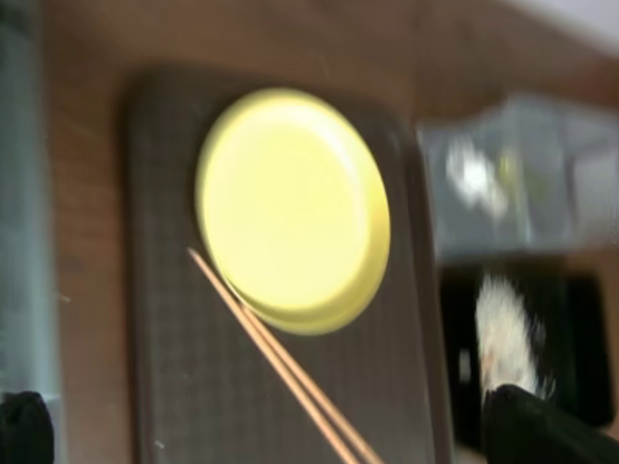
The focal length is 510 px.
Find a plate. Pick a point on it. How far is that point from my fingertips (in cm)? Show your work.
Where the fingertips would meet: pixel (257, 415), depth ≈ 9.5 cm
Plate: pixel (292, 194), depth ≈ 41.6 cm
Ahead = object depth − fingertip depth = 41.6 − 9.5 = 32.1 cm
Right of the fingertips ≈ 2.5 cm
Down from the fingertips ≈ -6.8 cm
Total distance = √(ahead² + right² + down²) = √(32.1² + 2.5² + (-6.8)²) = 32.9 cm
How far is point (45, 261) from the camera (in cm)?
30.6
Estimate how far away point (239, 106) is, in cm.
39.9
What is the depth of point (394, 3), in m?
0.533
